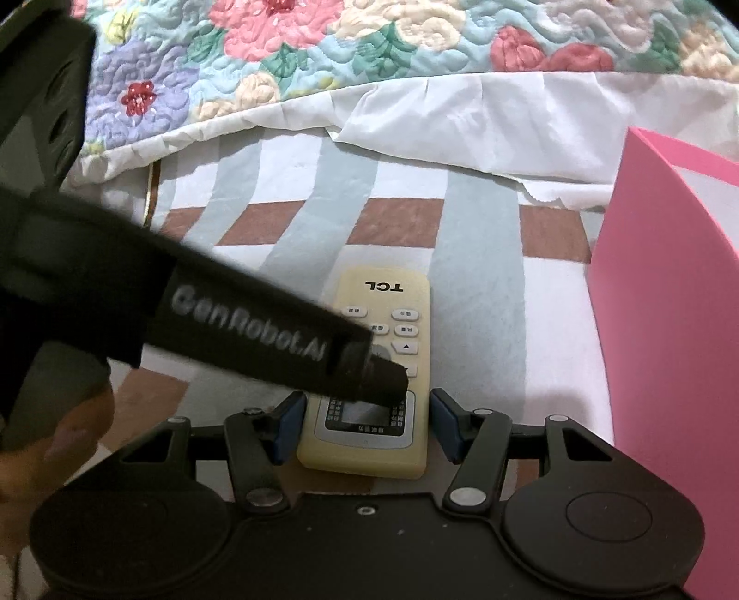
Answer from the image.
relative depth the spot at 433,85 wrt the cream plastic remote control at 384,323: 81 millimeters
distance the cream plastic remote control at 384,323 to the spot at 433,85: 226 millimeters
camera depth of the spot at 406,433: 124 millimeters
